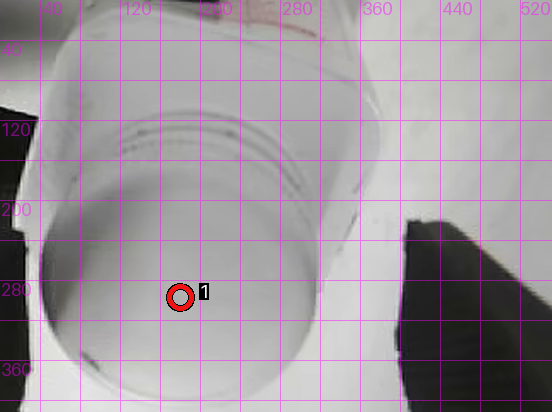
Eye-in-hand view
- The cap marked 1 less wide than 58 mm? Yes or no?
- yes
